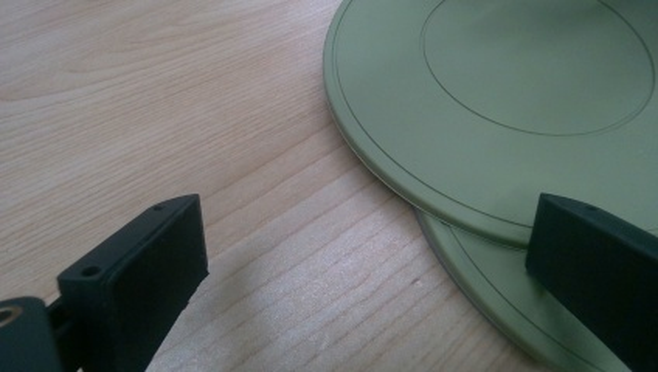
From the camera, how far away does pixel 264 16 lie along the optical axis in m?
0.171

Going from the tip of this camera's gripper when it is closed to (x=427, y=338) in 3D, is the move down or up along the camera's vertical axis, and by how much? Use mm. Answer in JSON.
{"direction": "down", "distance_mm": 38}

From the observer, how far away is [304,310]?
10.4cm

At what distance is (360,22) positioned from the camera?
0.459ft

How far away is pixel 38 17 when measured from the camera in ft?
0.584

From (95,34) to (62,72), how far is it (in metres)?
0.027

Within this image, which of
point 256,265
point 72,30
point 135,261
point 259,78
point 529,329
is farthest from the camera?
point 72,30

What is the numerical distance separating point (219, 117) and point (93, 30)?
9.6cm

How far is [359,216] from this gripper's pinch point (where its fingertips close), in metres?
0.005

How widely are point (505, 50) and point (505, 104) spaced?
0.029 m

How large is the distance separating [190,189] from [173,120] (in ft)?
0.119

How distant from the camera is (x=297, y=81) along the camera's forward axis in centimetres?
14.9

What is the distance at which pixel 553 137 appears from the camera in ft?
0.363

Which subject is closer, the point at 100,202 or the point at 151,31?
the point at 100,202

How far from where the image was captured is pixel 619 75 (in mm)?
124

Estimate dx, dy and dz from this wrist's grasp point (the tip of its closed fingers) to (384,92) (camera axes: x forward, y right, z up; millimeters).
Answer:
(10, 11, 42)

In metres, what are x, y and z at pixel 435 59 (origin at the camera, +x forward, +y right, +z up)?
(0.130, 0.041, 0.049)

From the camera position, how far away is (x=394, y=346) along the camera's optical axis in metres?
0.098

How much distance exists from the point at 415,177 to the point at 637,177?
0.059 m

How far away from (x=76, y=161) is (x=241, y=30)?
0.095m

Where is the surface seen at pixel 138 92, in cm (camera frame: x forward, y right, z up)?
(15.0, -8.5, 4.2)

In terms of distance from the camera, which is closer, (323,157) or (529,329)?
(529,329)

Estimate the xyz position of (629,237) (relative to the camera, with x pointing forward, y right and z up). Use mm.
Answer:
(62, 55, -10)

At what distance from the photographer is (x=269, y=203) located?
122 millimetres

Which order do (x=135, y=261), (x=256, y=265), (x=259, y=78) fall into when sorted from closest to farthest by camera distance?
1. (x=135, y=261)
2. (x=256, y=265)
3. (x=259, y=78)

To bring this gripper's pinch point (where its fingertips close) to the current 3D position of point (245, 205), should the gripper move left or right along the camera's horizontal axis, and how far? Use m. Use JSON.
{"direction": "left", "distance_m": 0.040}
